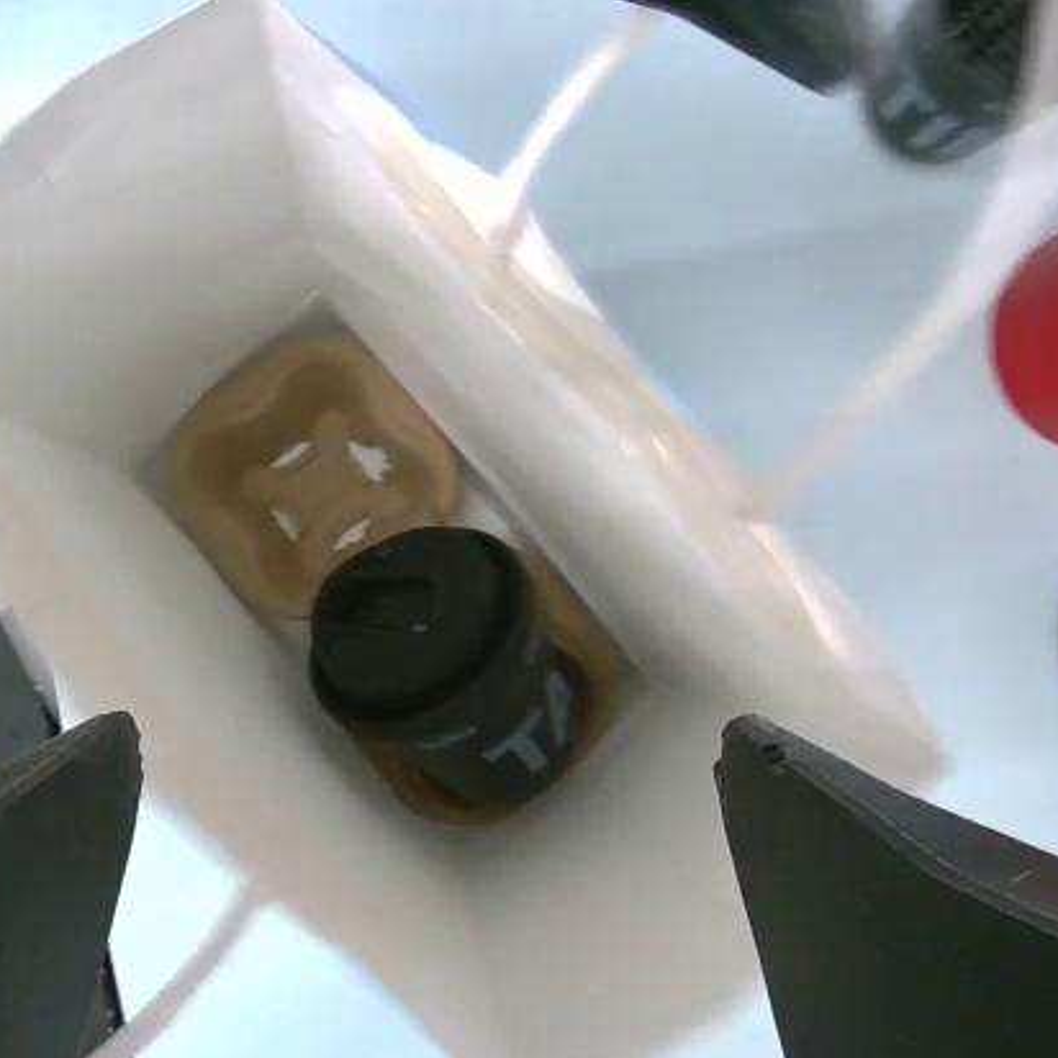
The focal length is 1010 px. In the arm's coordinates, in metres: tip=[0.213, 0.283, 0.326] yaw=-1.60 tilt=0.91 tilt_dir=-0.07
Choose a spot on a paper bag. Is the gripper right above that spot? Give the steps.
Paper bag: pixel (65, 281)
Going straight down, the gripper lands at: (406, 685)
Error right in the picture ≈ -0.087 m
Error up in the picture ≈ 0.106 m
Picture right, in the arm's axes = (cos(yaw), sin(yaw)) = (cos(-1.60), sin(-1.60)) = (-0.029, -1.000)
Picture up, in the arm's axes = (-sin(yaw), cos(yaw)) = (1.000, -0.029)
Move = error right × picture right + error up × picture up = -0.087 × (-0.029, -1.000) + 0.106 × (1.000, -0.029) = (0.109, 0.084) m
New position = tip + move = (0.213, 0.283) + (0.109, 0.084) = (0.322, 0.367) m
Length of the move = √(0.109² + 0.084²) = 0.138 m
Lined up (within 0.02 m)? 0.138 ≥ 0.02, so no
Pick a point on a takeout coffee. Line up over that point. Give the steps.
Takeout coffee: pixel (432, 674)
Going straight down, the gripper lands at: (406, 685)
Error right in the picture ≈ 0.009 m
Error up in the picture ≈ 0.004 m
Picture right, in the arm's axes = (cos(yaw), sin(yaw)) = (cos(-1.60), sin(-1.60)) = (-0.029, -1.000)
Picture up, in the arm's axes = (-sin(yaw), cos(yaw)) = (1.000, -0.029)
Move = error right × picture right + error up × picture up = 0.009 × (-0.029, -1.000) + 0.004 × (1.000, -0.029) = (0.004, -0.009) m
New position = tip + move = (0.213, 0.283) + (0.004, -0.009) = (0.217, 0.274) m
Length of the move = √(0.004² + (-0.009)²) = 0.010 m
Lined up already (within 0.02 m)? 0.010 < 0.02, so yes
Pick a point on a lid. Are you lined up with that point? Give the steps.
Lid: pixel (401, 612)
Going straight down, the gripper lands at: (406, 685)
Error right in the picture ≈ -0.001 m
Error up in the picture ≈ 0.025 m
Picture right, in the arm's axes = (cos(yaw), sin(yaw)) = (cos(-1.60), sin(-1.60)) = (-0.029, -1.000)
Picture up, in the arm's axes = (-sin(yaw), cos(yaw)) = (1.000, -0.029)
Move = error right × picture right + error up × picture up = -0.001 × (-0.029, -1.000) + 0.025 × (1.000, -0.029) = (0.025, 0.000) m
New position = tip + move = (0.213, 0.283) + (0.025, 0.000) = (0.238, 0.283) m
Length of the move = √(0.025² + 0.000²) = 0.025 m
Lined up (within 0.02 m)? 0.025 ≥ 0.02, so no
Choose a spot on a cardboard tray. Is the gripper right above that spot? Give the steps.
Cardboard tray: pixel (273, 473)
Going straight down, the gripper lands at: (406, 685)
Error right in the picture ≈ -0.057 m
Error up in the picture ≈ 0.089 m
Picture right, in the arm's axes = (cos(yaw), sin(yaw)) = (cos(-1.60), sin(-1.60)) = (-0.029, -1.000)
Picture up, in the arm's axes = (-sin(yaw), cos(yaw)) = (1.000, -0.029)
Move = error right × picture right + error up × picture up = -0.057 × (-0.029, -1.000) + 0.089 × (1.000, -0.029) = (0.091, 0.054) m
New position = tip + move = (0.213, 0.283) + (0.091, 0.054) = (0.304, 0.337) m
Length of the move = √(0.091² + 0.054²) = 0.106 m
Lined up (within 0.02 m)? 0.106 ≥ 0.02, so no
